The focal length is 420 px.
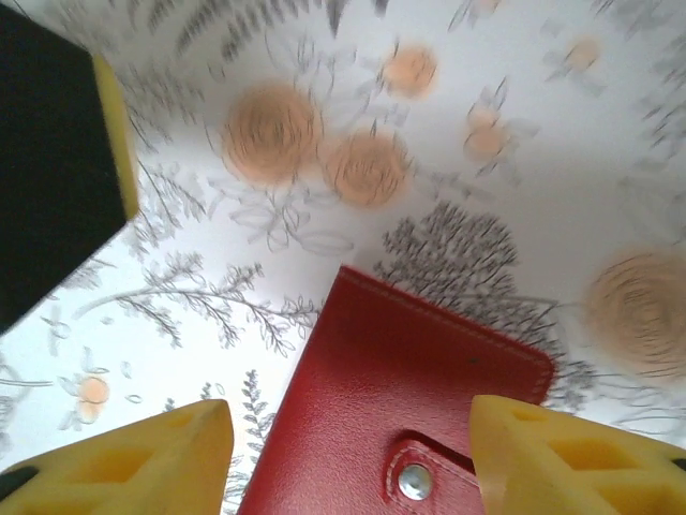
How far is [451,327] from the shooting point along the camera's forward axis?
5.25 inches

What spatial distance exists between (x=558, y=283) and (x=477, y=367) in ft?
0.134

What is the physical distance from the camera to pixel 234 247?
16.4cm

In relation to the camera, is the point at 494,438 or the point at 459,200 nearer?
the point at 494,438

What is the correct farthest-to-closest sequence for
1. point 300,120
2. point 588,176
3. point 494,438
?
point 300,120
point 588,176
point 494,438

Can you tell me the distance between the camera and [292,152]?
0.161 metres

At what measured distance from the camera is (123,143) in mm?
93

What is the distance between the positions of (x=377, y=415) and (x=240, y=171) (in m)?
0.104

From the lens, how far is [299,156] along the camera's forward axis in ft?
0.527

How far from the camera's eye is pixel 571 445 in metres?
0.071

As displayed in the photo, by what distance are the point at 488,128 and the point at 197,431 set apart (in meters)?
0.130

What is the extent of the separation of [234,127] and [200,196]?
0.031 meters

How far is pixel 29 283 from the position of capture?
0.075 m

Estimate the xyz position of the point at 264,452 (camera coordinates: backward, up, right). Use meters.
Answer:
(-0.148, -0.069, -0.029)

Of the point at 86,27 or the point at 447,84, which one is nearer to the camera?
the point at 447,84

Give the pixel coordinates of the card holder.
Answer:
[397,376]

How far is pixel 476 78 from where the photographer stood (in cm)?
14.8

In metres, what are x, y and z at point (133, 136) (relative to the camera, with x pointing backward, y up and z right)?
(-0.176, 0.051, -0.090)
